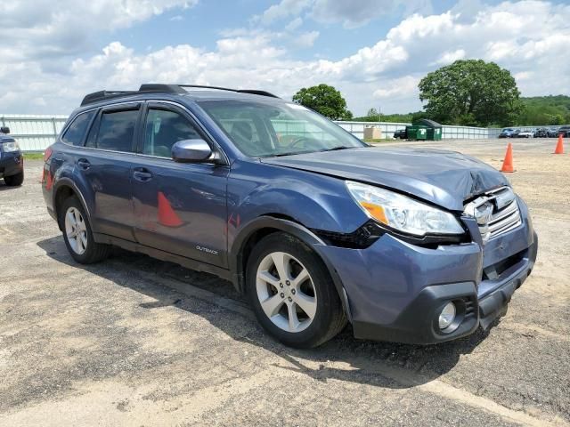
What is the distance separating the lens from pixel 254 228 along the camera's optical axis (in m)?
3.24

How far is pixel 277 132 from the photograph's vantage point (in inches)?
161

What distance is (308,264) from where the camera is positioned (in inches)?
117

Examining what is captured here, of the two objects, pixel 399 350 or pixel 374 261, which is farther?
pixel 399 350

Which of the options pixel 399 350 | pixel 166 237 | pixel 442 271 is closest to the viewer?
pixel 442 271

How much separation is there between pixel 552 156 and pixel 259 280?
20982mm

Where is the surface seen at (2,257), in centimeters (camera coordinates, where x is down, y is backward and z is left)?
(50, -569, 324)

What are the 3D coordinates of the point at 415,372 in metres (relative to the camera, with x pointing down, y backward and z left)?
(0.93, -2.92, -0.77)

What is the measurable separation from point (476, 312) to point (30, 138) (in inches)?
1013

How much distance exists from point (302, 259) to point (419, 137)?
178 ft

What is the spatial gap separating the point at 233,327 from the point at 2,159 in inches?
364

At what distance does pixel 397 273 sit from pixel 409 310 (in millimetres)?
208

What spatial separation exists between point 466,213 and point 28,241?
5646mm

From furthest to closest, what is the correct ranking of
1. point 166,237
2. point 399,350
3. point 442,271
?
point 166,237, point 399,350, point 442,271

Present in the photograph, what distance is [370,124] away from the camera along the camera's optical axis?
5247 centimetres

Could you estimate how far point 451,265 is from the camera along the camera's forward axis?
267 cm

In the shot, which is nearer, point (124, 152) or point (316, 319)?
point (316, 319)

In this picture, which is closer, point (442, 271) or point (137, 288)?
point (442, 271)

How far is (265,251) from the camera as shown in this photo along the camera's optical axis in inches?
127

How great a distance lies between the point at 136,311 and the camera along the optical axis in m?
3.92

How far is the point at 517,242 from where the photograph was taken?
130 inches

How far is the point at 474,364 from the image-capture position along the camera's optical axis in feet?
9.77

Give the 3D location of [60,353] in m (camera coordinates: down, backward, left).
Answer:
(0.91, -3.24, 1.47)
